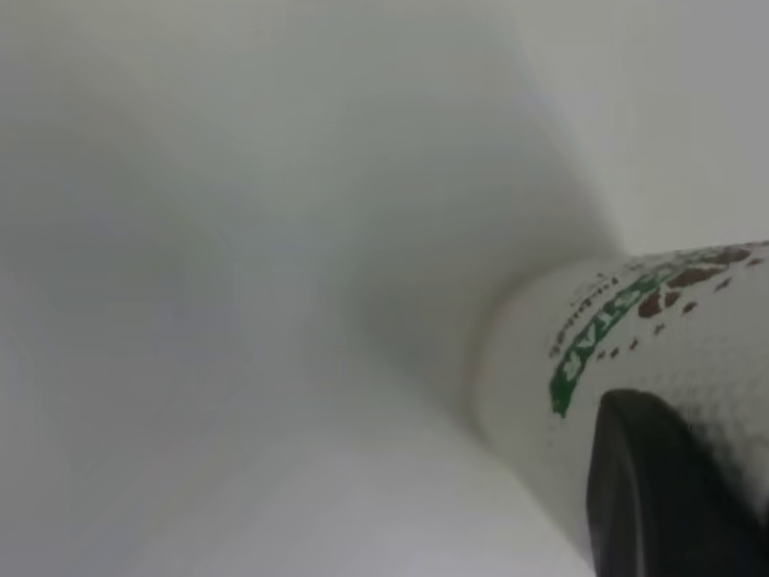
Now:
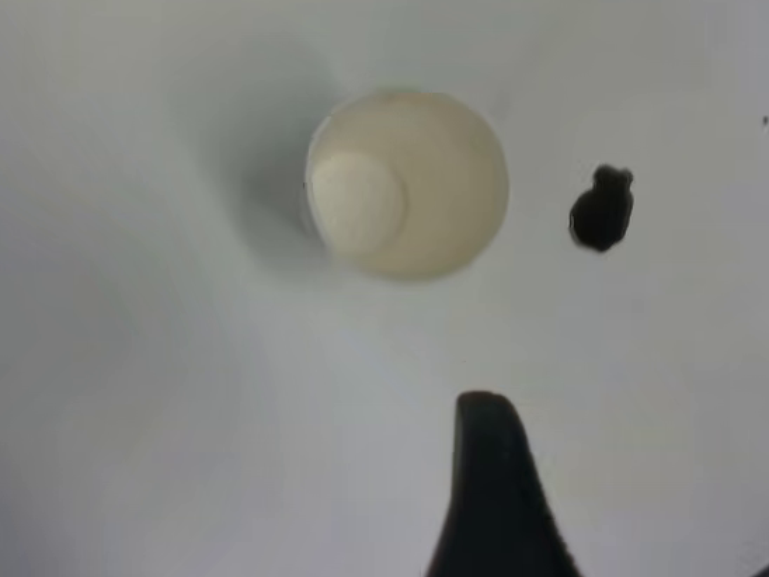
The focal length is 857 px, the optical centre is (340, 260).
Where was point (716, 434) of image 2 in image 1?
out of view
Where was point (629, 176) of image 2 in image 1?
out of view
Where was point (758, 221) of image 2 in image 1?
out of view
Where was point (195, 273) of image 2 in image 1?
[215, 524]
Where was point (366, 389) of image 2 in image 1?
out of view
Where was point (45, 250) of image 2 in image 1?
out of view
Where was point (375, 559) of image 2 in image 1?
out of view
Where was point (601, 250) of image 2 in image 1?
out of view
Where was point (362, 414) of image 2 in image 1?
out of view
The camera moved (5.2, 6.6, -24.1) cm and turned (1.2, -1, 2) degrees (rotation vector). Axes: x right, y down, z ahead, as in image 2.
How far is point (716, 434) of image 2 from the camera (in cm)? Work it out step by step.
In image 1: out of view, so can't triangulate
Depth ≈ 51.6 cm
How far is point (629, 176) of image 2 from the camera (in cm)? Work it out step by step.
In image 1: out of view, so can't triangulate
Depth ≈ 50.7 cm
